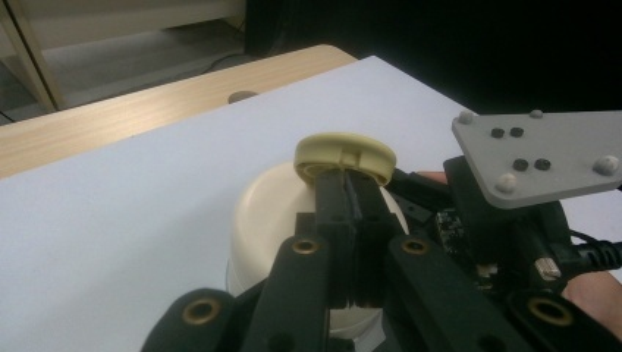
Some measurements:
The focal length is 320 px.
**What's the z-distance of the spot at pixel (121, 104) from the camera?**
about 369 mm

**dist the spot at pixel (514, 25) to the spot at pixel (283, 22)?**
about 912 mm

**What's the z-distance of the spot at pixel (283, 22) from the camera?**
about 1271 mm

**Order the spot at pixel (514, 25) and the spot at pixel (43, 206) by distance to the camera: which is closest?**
the spot at pixel (43, 206)

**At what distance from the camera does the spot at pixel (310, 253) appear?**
about 69 mm

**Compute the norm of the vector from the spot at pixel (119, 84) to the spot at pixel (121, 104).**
about 1229 mm

